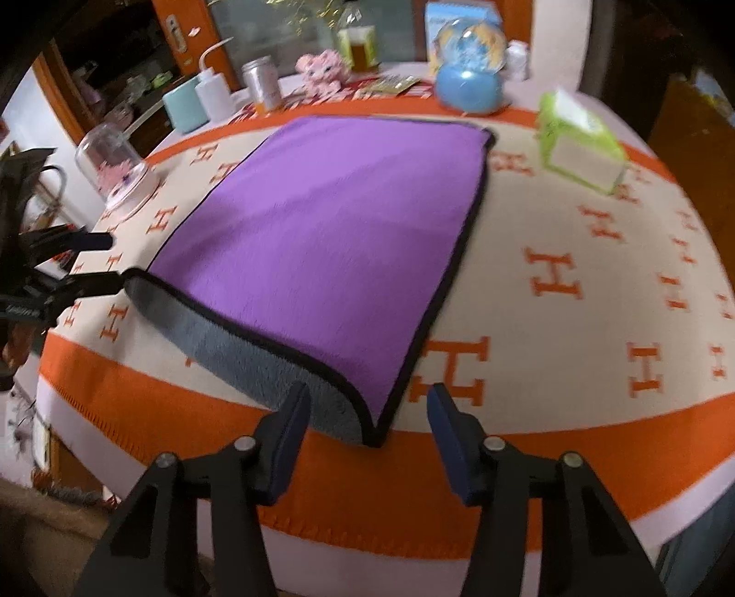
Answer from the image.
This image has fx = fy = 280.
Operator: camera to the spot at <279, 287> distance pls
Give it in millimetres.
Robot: The depth is 201 mm.
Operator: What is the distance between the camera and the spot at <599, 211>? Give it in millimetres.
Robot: About 208 mm.
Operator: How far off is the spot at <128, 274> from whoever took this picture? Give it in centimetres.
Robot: Estimated at 20.0 cm.
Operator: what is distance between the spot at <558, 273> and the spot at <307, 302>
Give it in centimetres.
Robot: Roughly 19.5 cm.
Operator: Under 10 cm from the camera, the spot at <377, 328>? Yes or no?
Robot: no
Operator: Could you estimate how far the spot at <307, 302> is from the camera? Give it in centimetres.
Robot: 19.2 cm, roughly.
